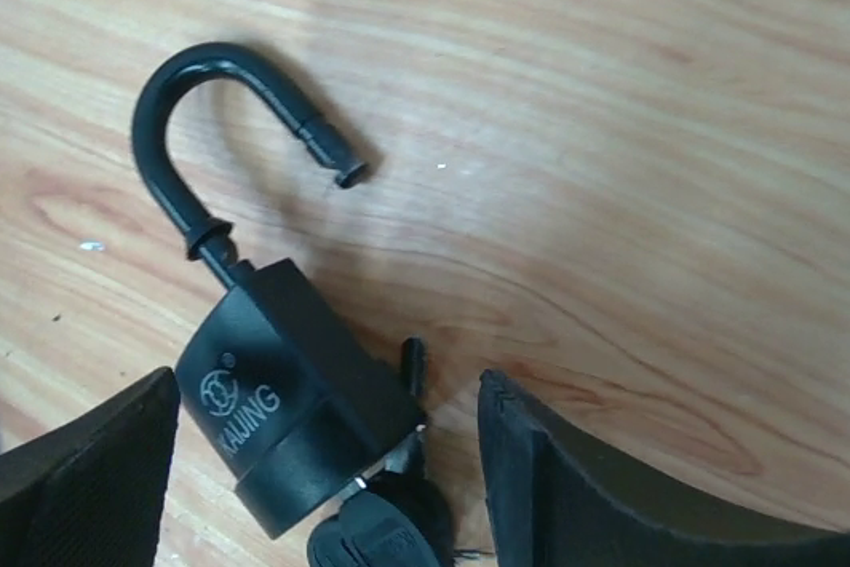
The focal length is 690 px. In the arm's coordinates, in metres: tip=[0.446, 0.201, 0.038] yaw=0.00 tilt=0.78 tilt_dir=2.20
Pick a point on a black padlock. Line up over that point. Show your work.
Black padlock: at (294, 390)
Spot straight below the gripper: (330, 387)
Offset right in the picture ≈ -0.003 m
Offset up in the picture ≈ 0.003 m
Picture right, in the arm's axes = (cos(yaw), sin(yaw)) = (cos(0.00), sin(0.00)) = (1.000, 0.000)
Picture up, in the arm's axes = (-sin(yaw), cos(yaw)) = (0.000, 1.000)
Move = offset right × picture right + offset up × picture up = -0.003 × (1.000, 0.000) + 0.003 × (0.000, 1.000) = (-0.003, 0.003) m
Goal = tip + move = (0.446, 0.201) + (-0.003, 0.003) = (0.443, 0.204) m
Distance to move = √((-0.003)² + 0.003²) = 0.004 m
Lined up already (within 0.02 m)? 0.004 < 0.02, so yes
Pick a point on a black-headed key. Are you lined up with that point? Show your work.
Black-headed key: at (377, 545)
Spot straight below the gripper: (330, 387)
Offset right in the picture ≈ 0.011 m
Offset up in the picture ≈ -0.035 m
Picture right, in the arm's axes = (cos(yaw), sin(yaw)) = (cos(0.00), sin(0.00)) = (1.000, 0.000)
Picture up, in the arm's axes = (-sin(yaw), cos(yaw)) = (0.000, 1.000)
Move = offset right × picture right + offset up × picture up = 0.011 × (1.000, 0.000) + (-0.035) × (0.000, 1.000) = (0.011, -0.035) m
Goal = tip + move = (0.446, 0.201) + (0.011, -0.035) = (0.457, 0.166) m
Distance to move = √(0.011² + (-0.035)²) = 0.037 m
Lined up (within 0.02 m)? 0.037 ≥ 0.02, so no
